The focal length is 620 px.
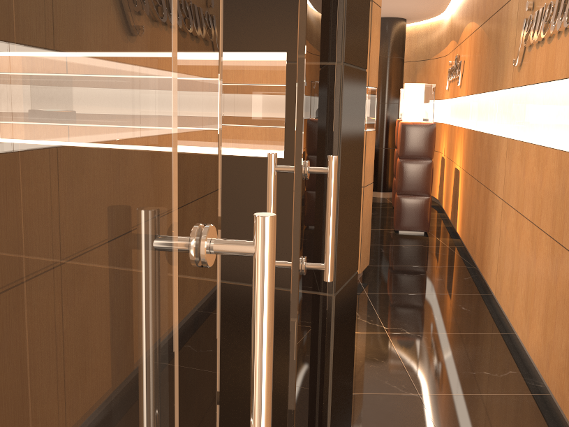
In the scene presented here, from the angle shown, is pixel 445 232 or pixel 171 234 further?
pixel 445 232

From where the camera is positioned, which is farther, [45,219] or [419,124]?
[419,124]

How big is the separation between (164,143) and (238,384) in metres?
2.21

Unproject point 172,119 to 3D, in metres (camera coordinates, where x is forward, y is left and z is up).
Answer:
(0.55, 0.10, 0.08)

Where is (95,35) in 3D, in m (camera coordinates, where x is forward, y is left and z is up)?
(0.40, 0.12, 0.11)

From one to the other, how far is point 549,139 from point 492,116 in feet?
6.96

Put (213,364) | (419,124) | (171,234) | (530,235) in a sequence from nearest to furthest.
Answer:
(171,234)
(213,364)
(530,235)
(419,124)

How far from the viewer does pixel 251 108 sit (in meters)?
2.40

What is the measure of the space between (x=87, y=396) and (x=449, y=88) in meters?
10.1

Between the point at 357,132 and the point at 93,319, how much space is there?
219 centimetres

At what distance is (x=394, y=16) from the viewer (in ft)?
36.2

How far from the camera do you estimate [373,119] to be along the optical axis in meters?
5.91

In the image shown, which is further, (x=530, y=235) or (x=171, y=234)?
(x=530, y=235)

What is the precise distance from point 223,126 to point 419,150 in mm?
6042

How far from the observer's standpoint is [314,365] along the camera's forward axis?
201 cm

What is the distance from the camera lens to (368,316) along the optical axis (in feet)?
16.3

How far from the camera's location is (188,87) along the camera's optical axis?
1.94 ft

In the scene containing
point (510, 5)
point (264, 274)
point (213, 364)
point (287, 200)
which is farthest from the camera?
point (510, 5)

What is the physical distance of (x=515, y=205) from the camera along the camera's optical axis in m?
4.61

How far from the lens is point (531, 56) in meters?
4.31

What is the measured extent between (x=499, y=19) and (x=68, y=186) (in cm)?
595

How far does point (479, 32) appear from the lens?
22.4 ft

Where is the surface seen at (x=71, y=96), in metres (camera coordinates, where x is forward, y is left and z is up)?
(0.38, 0.13, 0.07)
